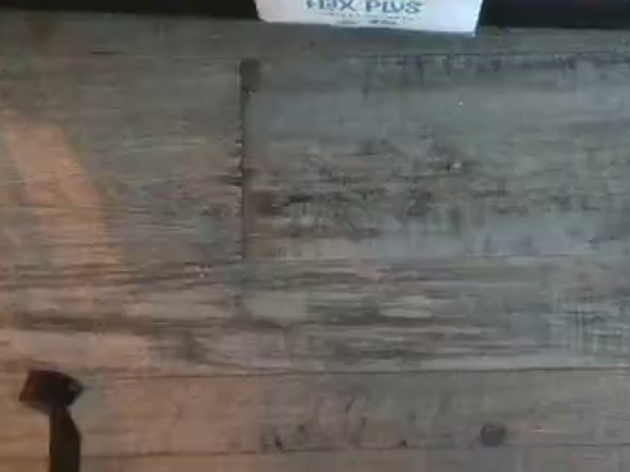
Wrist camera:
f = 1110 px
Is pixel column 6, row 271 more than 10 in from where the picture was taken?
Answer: yes
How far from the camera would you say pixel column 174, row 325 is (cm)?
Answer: 71.0 cm
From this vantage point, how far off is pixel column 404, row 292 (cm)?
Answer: 70.3 cm
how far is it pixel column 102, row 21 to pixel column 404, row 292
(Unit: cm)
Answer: 26.3 cm
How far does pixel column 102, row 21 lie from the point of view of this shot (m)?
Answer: 0.739 m
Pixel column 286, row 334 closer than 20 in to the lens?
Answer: no
